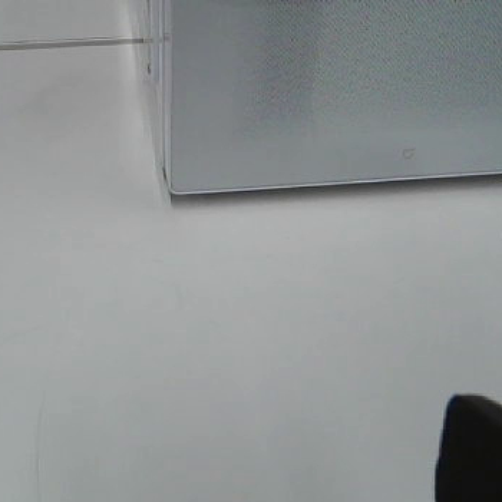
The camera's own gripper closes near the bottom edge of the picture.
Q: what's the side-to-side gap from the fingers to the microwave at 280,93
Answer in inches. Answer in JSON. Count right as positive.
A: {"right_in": 3.2}
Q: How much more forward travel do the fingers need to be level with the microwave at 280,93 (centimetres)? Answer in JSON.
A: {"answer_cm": 37.3}
